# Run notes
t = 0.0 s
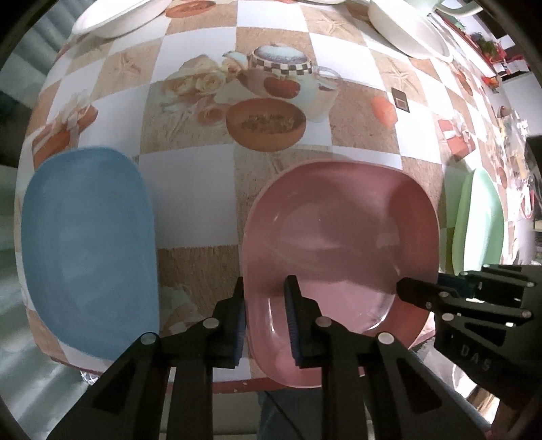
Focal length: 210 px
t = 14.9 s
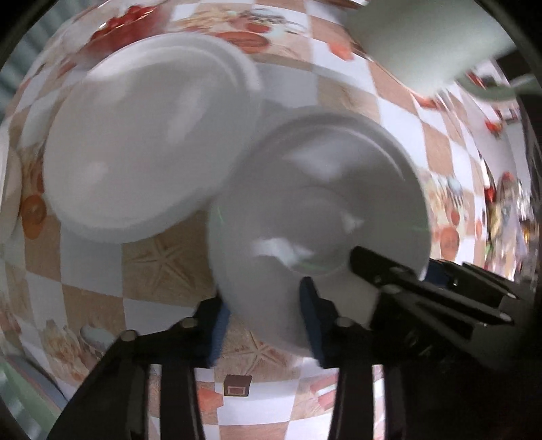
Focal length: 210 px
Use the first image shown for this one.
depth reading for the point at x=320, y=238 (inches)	5.9
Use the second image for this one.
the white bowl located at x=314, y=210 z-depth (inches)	5.5
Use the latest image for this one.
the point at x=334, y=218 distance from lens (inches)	5.6
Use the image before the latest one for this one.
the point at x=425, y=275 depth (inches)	5.5
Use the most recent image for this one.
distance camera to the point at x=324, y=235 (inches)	5.6
